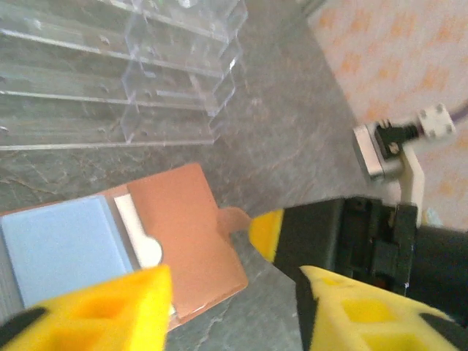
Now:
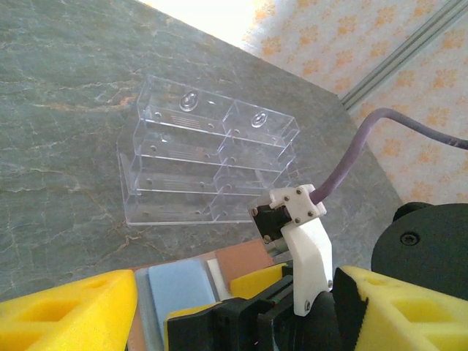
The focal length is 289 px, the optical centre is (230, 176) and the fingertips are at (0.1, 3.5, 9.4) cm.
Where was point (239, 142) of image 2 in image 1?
[158, 25]
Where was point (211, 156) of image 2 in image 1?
[112, 41]
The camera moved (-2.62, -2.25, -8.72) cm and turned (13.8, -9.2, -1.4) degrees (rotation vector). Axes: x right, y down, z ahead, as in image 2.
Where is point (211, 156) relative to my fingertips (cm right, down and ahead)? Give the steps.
Same point in image 1: (112, 41)
Lens distortion: small
With the camera's turn undone = (112, 41) rotated by (-13.8, 9.2, 1.4) degrees = (172, 121)
Shift in x = 172 - 211 = -39 px
Pixels from centre = 172 - 230 = -58 px
Depth = (focal length * move right - pixels from centre * move ahead) / shift = (289 * (-2.62) - (-58) * (-8.72)) / (-39) = (-757.18 - 505.76) / (-39) = -1262.94 / (-39) = 32.4 cm
Right of the camera = (x - centre x) * depth / focal length = (211 - 230) * 32.4 / 289 = -2.1 cm
Down from the camera = (y - centre y) * depth / focal length = (156 - 176) * 32.4 / 289 = -2.2 cm
Offset = (right, down, depth) - fingertips = (-2.1, -2.2, 32.4) - (0.1, 3.5, 9.4) = (-2.2, -5.7, 23.0) cm
Would the fingertips close on that exact spot? no
